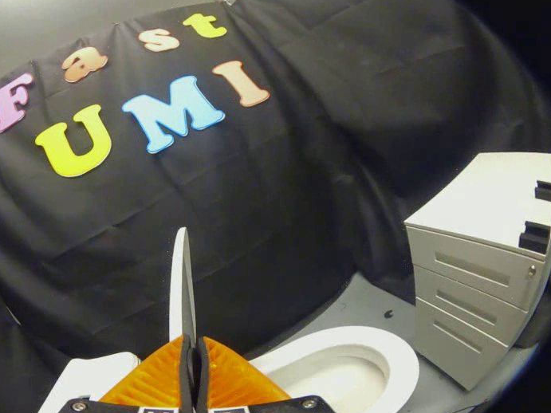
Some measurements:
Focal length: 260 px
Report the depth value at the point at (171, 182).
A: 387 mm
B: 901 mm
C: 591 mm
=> B
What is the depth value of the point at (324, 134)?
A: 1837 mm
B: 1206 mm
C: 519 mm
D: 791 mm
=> B
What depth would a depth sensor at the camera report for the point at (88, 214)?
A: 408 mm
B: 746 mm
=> B
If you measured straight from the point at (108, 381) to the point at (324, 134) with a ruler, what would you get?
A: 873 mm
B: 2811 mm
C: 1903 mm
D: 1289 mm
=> D
